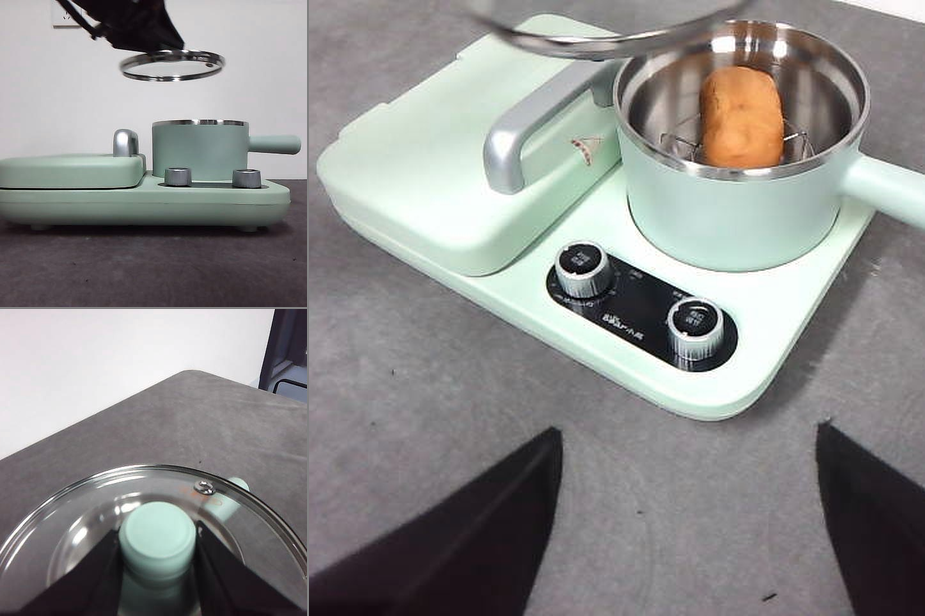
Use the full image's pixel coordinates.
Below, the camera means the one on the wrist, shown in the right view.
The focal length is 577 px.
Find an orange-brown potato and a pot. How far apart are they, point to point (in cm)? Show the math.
Orange-brown potato: pixel (743, 116), depth ≈ 34.9 cm
Pot: pixel (741, 192), depth ≈ 32.4 cm
Difference in the image plane ≈ 5.1 cm
Depth difference = 34.9 - 32.4 = 2.5 cm
Total distance = √(difference in the image plane² + depth difference²) = √(5.1² + 2.5²) = 5.7 cm
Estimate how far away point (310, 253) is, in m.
0.471
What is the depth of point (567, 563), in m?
0.326
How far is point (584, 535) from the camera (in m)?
0.335
